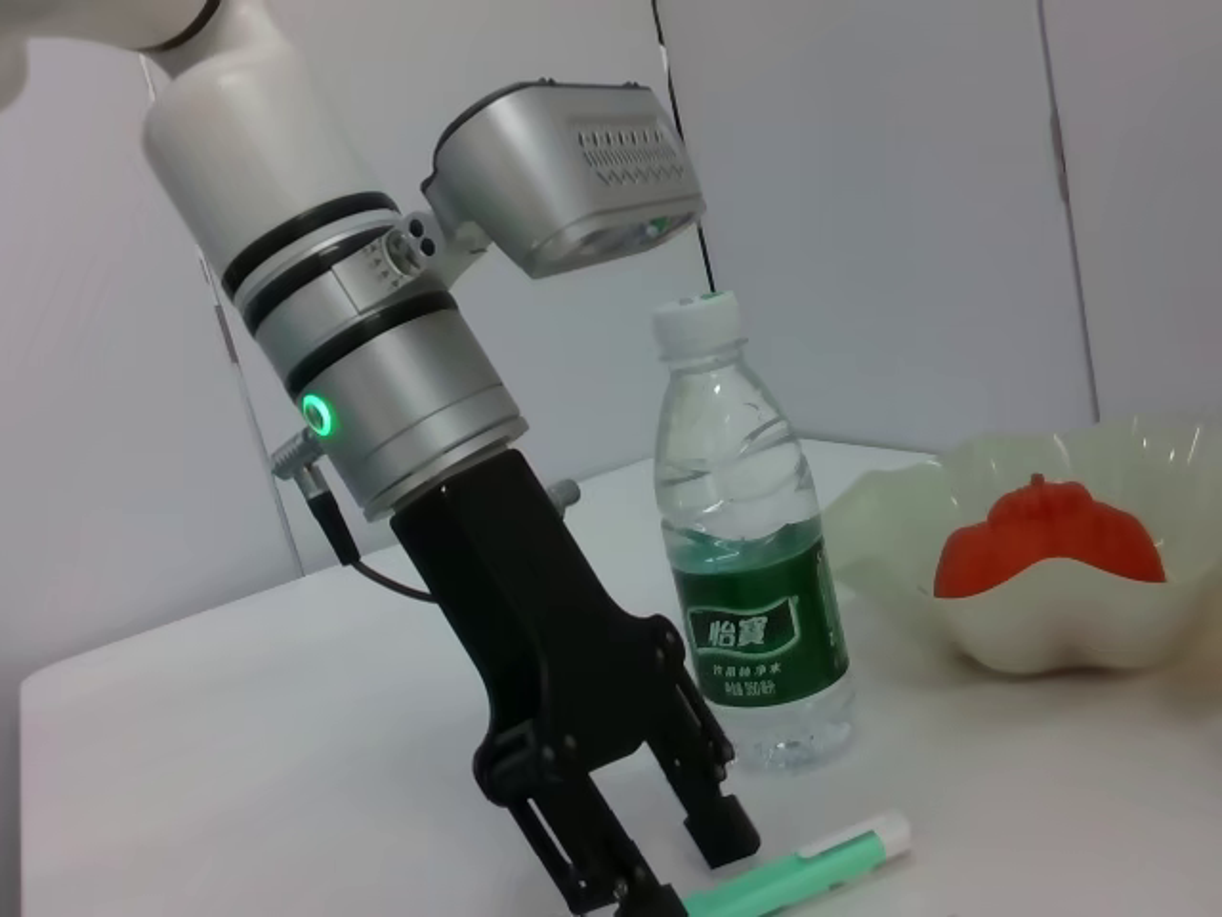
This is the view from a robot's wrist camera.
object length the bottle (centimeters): 17.6
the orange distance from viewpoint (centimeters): 45.1
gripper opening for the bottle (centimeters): 5.9
